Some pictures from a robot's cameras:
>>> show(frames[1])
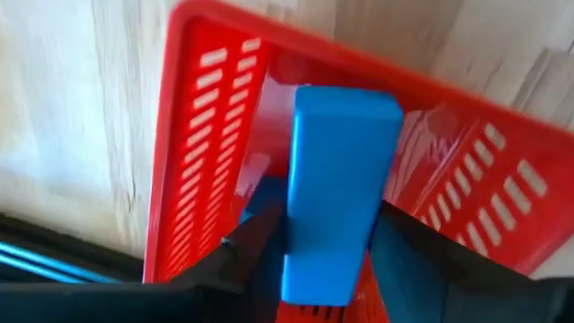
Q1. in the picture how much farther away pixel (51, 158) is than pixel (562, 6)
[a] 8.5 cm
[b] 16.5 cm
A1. [a] 8.5 cm

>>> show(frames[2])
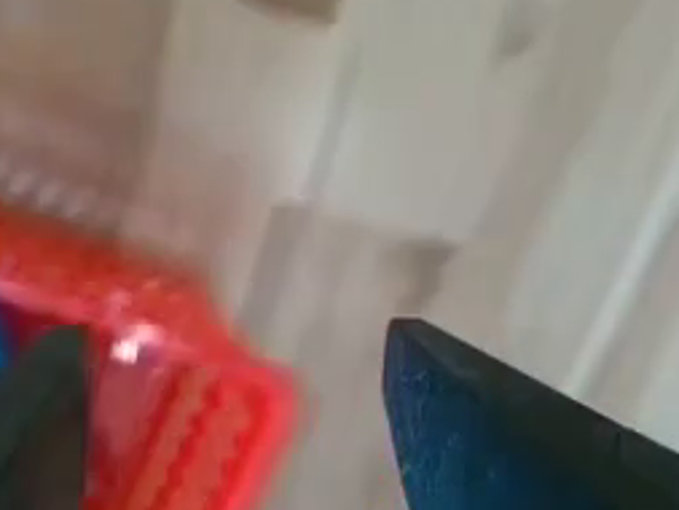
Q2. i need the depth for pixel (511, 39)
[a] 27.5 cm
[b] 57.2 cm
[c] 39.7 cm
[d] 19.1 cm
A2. [d] 19.1 cm

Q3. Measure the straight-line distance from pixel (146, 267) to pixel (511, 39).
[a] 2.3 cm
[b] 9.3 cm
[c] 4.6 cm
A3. [b] 9.3 cm

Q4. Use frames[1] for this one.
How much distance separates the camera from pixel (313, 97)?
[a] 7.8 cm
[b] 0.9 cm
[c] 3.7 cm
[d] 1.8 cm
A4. [a] 7.8 cm

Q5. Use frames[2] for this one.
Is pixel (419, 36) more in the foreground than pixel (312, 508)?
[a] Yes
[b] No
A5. [a] Yes

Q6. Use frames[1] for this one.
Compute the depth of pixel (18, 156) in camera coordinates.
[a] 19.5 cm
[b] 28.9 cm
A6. [a] 19.5 cm

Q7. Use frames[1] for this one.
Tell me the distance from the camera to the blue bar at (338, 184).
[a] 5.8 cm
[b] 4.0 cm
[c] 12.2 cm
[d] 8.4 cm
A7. [d] 8.4 cm

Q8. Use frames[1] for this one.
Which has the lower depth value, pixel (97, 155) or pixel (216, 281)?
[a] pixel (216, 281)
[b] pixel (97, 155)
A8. [a] pixel (216, 281)

